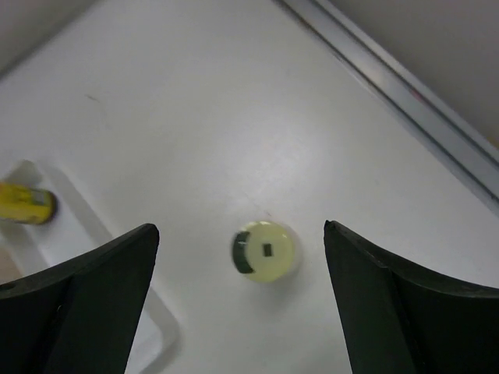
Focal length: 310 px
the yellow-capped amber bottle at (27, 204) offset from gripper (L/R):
Left 23.6cm
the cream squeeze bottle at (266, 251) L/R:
Right
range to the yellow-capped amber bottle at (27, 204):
33.0cm
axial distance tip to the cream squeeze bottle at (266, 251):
2.9cm
